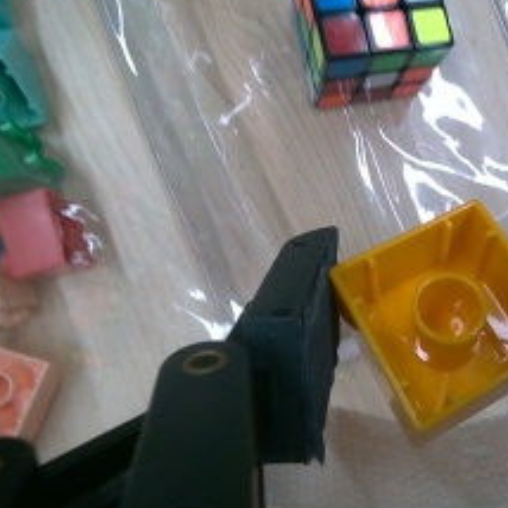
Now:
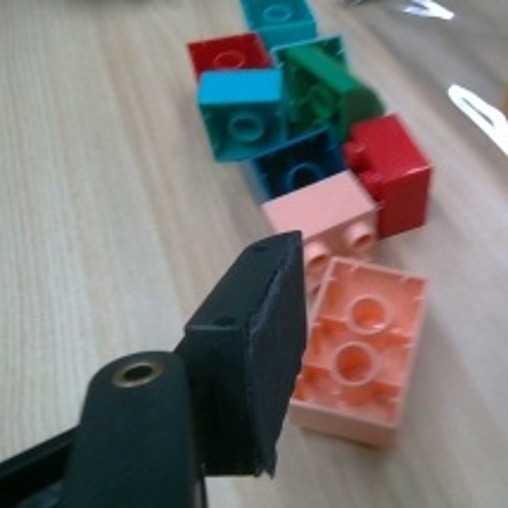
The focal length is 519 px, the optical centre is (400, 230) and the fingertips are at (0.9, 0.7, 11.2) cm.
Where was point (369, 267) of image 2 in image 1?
out of view
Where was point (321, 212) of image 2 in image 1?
out of view
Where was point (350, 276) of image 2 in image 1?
out of view
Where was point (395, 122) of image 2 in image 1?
[38, 205]
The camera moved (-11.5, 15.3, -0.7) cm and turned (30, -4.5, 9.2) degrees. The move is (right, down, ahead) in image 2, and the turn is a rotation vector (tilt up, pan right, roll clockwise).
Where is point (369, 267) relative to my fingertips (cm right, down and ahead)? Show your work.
In image 1: out of view, so can't triangulate
Depth ≈ 16.1 cm
Right of the camera = (x - centre x) · depth / focal length = (369 - 400) · 16.1 / 519 = -1.0 cm
Down from the camera = (y - centre y) · depth / focal length = (267 - 230) · 16.1 / 519 = 1.1 cm
Offset = (right, down, depth) - fingertips = (-1.0, 1.1, 16.1) - (0.9, 0.7, 11.2) = (-1.9, 0.4, 4.9) cm
Between the fingers? no
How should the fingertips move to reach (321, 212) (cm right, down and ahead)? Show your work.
In image 1: out of view, so can't triangulate
Depth ≈ 16.3 cm
Right of the camera = (x - centre x) · depth / focal length = (321 - 400) · 16.3 / 519 = -2.5 cm
Down from the camera = (y - centre y) · depth / focal length = (212 - 230) · 16.3 / 519 = -0.6 cm
Offset = (right, down, depth) - fingertips = (-2.5, -0.6, 16.3) - (0.9, 0.7, 11.2) = (-3.4, -1.3, 5.1) cm
Between the fingers? no
